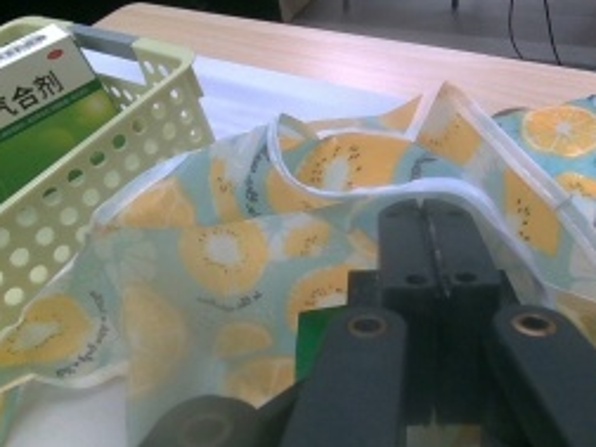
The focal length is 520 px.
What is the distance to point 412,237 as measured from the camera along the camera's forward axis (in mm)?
93

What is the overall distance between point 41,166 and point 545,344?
38.3cm

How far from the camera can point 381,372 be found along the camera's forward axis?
60mm

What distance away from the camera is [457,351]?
3.04 inches

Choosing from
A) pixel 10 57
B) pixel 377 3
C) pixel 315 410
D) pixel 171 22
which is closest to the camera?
pixel 315 410

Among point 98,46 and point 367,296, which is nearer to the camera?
point 367,296

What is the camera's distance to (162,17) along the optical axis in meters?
0.618

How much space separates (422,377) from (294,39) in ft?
1.571

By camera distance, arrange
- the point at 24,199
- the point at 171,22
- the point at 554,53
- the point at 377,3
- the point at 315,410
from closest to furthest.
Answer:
the point at 315,410 → the point at 24,199 → the point at 171,22 → the point at 554,53 → the point at 377,3

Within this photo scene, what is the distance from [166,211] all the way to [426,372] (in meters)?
0.136

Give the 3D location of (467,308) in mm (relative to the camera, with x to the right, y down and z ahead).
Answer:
(26, 13, 76)

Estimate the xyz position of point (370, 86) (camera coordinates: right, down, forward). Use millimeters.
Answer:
(62, -115, 426)

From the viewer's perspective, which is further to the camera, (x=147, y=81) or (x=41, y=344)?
(x=147, y=81)

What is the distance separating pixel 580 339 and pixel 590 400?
0.49 inches

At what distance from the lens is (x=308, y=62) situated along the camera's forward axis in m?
0.475

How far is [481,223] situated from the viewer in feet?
0.360

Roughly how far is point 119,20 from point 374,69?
1.180ft

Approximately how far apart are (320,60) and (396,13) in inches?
58.71

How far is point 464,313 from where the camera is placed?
76 millimetres

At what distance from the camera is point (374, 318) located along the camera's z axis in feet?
0.233

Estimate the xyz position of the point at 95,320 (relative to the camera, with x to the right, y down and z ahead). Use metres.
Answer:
(-0.098, 0.048, 0.272)

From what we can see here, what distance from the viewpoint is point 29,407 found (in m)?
0.280
